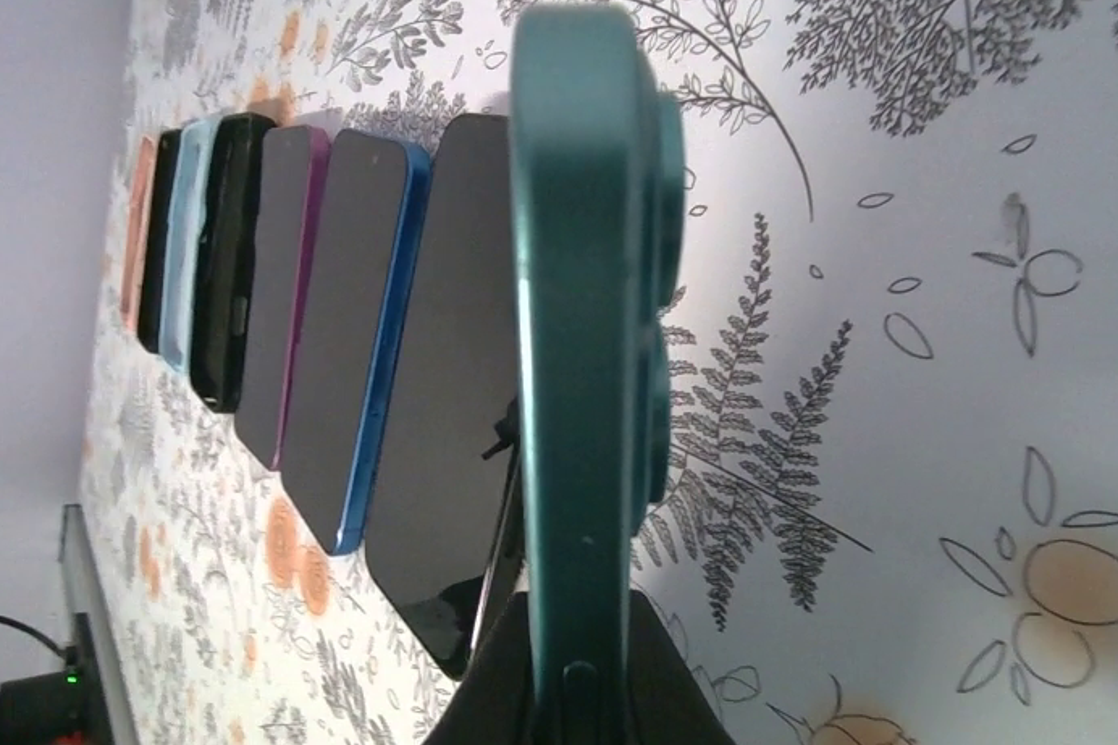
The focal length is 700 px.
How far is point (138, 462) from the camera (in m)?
0.550
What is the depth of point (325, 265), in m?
0.260
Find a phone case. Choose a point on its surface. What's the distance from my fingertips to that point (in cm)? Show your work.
Where the fingertips would meet: at (588, 636), depth ≈ 9.5 cm
Phone case: at (222, 294), depth ≈ 37.0 cm
Forward = object depth − fingertip depth = 37.0 − 9.5 = 27.5 cm
Right of the fingertips ≈ -19.1 cm
Down from the fingertips ≈ -8.4 cm
Total distance = √(forward² + right² + down²) = √(27.5² + (-19.1)² + (-8.4)²) = 34.5 cm
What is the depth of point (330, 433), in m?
0.251
